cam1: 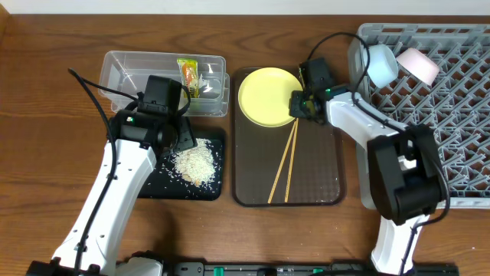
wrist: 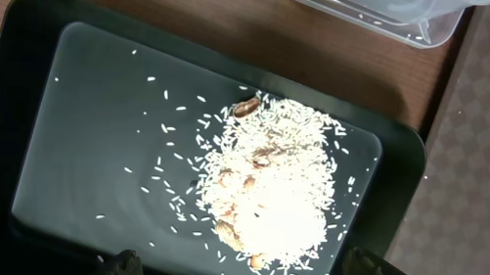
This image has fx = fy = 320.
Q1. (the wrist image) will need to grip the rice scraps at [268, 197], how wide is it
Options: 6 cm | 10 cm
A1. 10 cm

